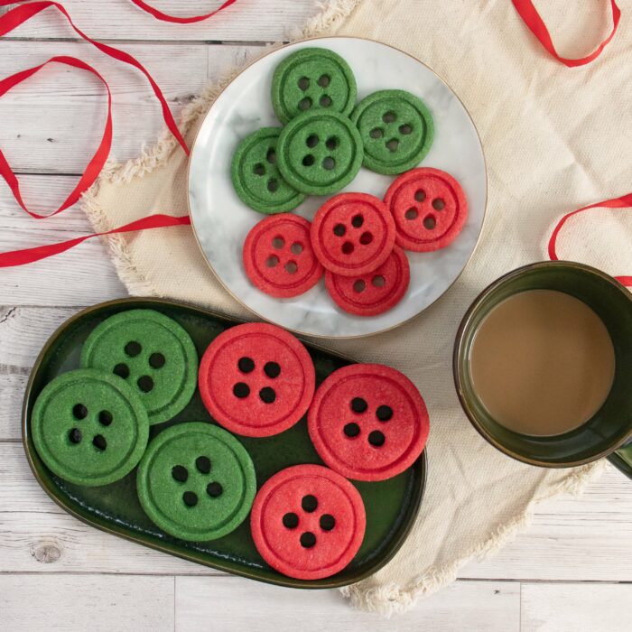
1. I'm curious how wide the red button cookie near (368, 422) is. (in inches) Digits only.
2.8
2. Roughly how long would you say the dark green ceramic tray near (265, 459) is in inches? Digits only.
9.7
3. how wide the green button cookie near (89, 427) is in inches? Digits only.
2.8
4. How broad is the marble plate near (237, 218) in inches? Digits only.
7.1
